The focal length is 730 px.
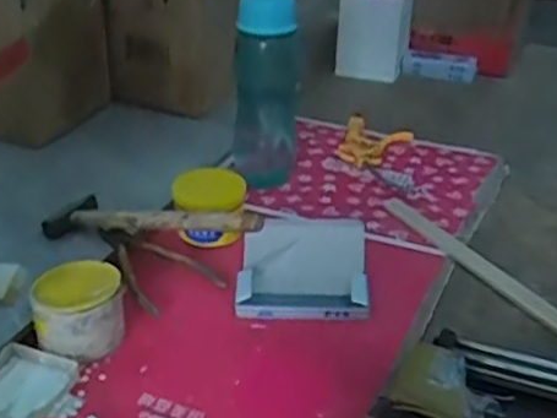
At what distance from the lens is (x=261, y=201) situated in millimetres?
915

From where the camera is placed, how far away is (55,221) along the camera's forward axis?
2.566ft

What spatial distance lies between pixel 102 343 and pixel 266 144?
0.42 m

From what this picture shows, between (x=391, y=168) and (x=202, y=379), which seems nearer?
(x=202, y=379)

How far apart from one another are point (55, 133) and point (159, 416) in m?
0.56

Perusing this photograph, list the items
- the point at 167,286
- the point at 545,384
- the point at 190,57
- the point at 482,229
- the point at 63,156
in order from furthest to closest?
the point at 190,57
the point at 63,156
the point at 482,229
the point at 167,286
the point at 545,384

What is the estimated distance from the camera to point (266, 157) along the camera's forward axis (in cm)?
98.9

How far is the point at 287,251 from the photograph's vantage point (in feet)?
2.46

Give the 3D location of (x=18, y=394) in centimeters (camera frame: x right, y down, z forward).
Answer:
(-21.5, 15.3, 60.2)

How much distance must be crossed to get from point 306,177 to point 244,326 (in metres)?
0.33

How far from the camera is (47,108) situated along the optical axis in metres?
0.99

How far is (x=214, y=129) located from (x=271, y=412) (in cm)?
62.3

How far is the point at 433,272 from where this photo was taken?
0.76m

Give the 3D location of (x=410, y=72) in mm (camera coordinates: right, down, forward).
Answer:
(260, -267, 1435)

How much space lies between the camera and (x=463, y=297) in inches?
28.78

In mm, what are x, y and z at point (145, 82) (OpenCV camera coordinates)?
(-215, -203, 1170)

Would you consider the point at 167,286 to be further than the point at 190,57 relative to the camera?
No

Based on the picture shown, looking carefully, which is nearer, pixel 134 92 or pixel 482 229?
pixel 482 229

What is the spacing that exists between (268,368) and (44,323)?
0.20 meters

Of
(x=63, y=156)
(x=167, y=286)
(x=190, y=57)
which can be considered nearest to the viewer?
(x=167, y=286)

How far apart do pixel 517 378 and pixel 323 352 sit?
6.54 inches

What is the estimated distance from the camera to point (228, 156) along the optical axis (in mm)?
1025

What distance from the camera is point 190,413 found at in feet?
1.93
